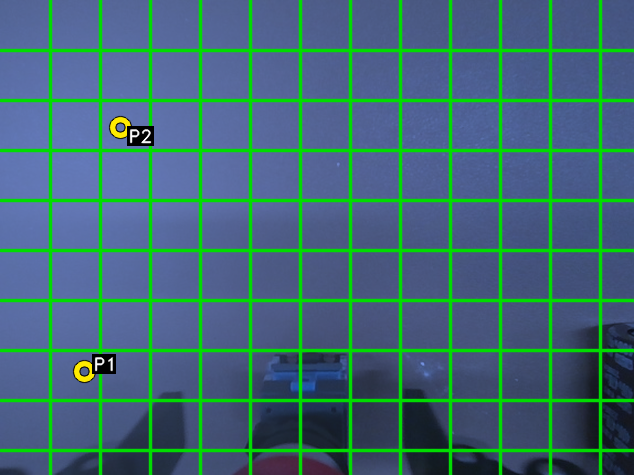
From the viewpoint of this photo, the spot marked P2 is 17.4 cm away.
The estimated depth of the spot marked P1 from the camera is 18.6 cm.
